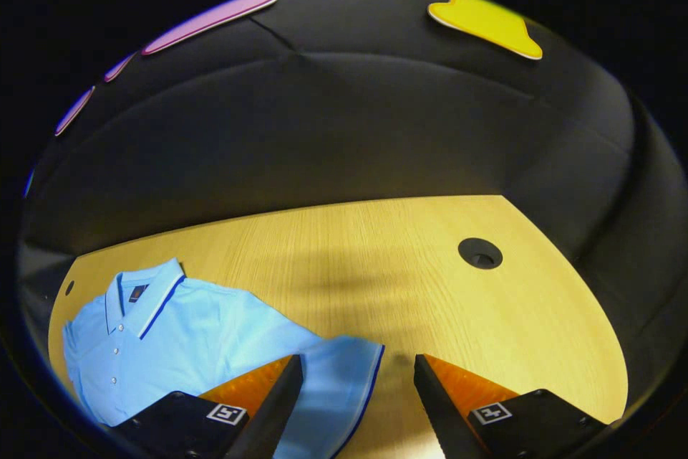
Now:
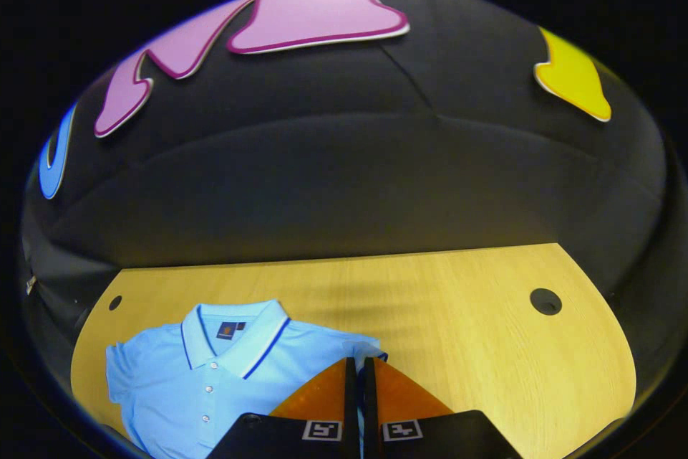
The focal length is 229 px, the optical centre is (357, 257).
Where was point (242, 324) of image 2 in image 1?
[147, 286]
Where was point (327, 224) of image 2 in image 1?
[219, 177]
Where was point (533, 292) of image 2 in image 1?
[462, 242]
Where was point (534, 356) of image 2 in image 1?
[463, 318]
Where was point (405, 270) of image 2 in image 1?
[307, 222]
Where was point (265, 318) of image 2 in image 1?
[163, 277]
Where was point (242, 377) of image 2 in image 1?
[139, 337]
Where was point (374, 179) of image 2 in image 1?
[251, 122]
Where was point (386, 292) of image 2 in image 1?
[281, 246]
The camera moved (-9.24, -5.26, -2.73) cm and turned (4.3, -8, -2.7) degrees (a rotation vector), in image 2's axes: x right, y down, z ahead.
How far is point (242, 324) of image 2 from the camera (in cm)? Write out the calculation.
In image 1: (147, 286)
Lens distortion: too large to triangulate
Depth ≈ 27.0 cm
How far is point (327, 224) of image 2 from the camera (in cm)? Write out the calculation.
In image 1: (219, 177)
Lens distortion: too large to triangulate
Depth ≈ 28.5 cm
